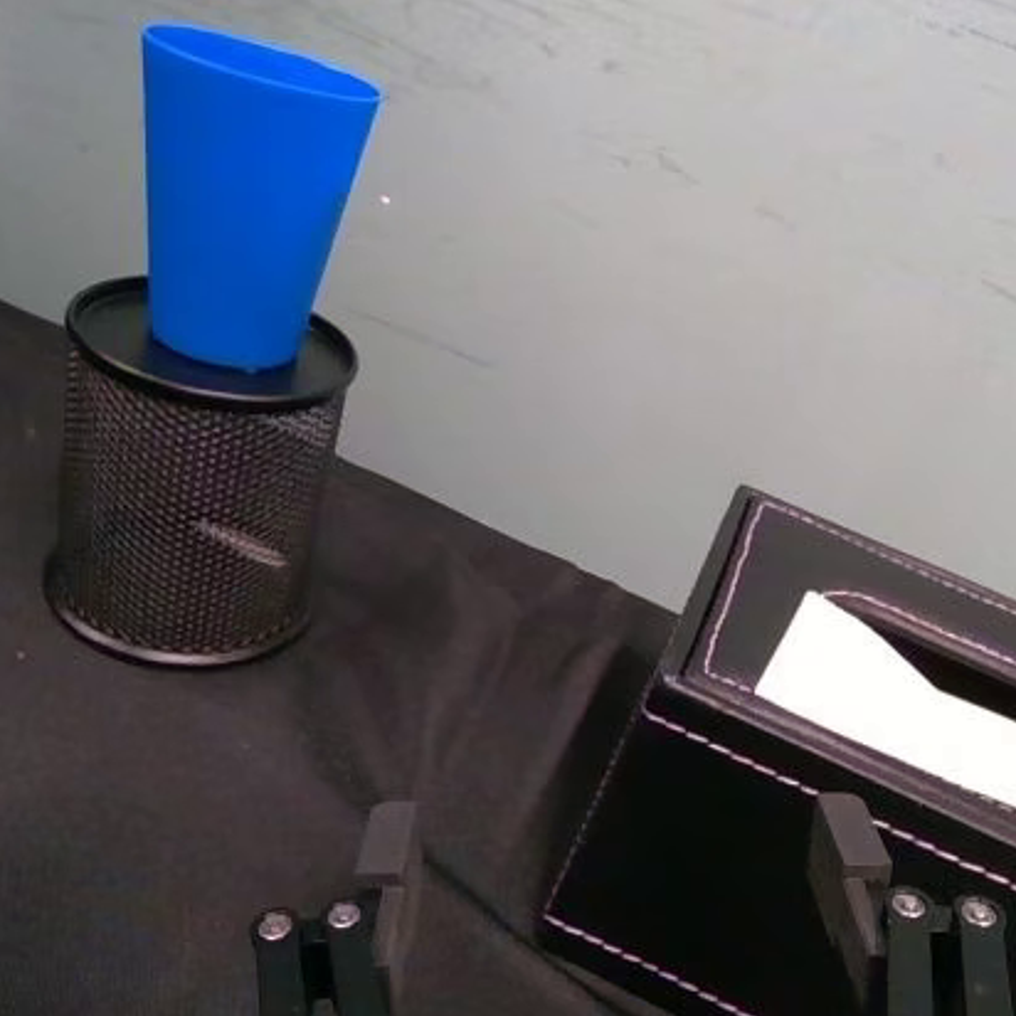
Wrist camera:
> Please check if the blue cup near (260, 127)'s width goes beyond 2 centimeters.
yes
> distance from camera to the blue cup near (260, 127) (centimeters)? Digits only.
23.9
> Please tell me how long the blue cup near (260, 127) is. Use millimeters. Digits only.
94
